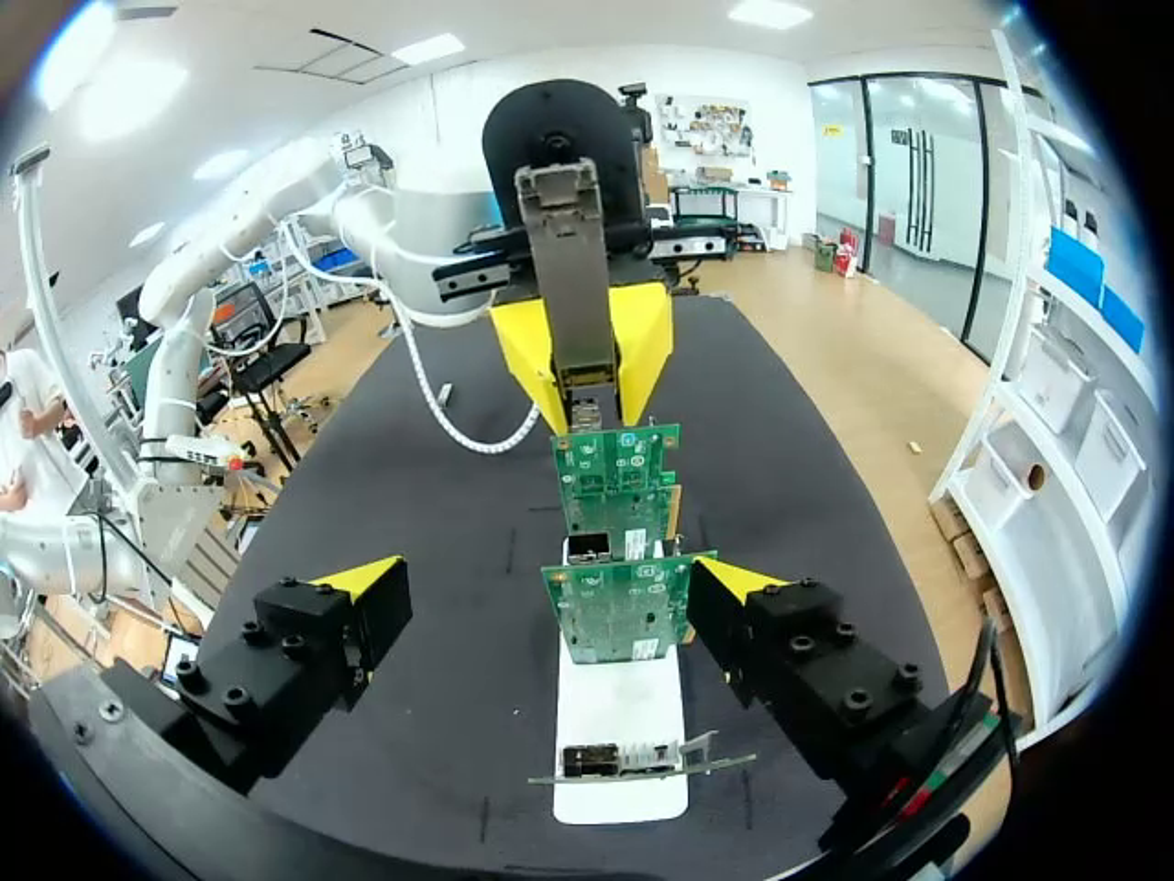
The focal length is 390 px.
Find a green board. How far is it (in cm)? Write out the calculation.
Pixel: (617, 487)
Opposite edges: (562, 492), (679, 492)
Apparent size = 679 − 562 = 117 px
Real size ≈ 6.8 cm
Distance from the camera = focal length × real size / apparent size = 390 × 6.8 / 117 = 22.7 cm
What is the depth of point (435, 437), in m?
0.45
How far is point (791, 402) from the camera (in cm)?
41.4
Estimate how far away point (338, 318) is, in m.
3.67
